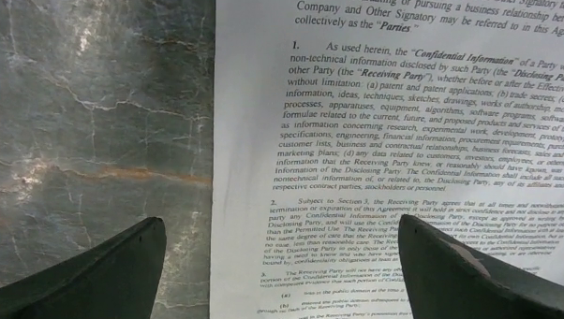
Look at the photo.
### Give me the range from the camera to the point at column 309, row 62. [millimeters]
145 millimeters

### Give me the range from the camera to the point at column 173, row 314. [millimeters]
215 millimeters

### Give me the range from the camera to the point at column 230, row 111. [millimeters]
152 millimeters

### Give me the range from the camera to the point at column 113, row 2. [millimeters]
127 millimeters

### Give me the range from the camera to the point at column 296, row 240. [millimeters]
194 millimeters

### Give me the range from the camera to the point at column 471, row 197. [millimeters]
191 millimeters

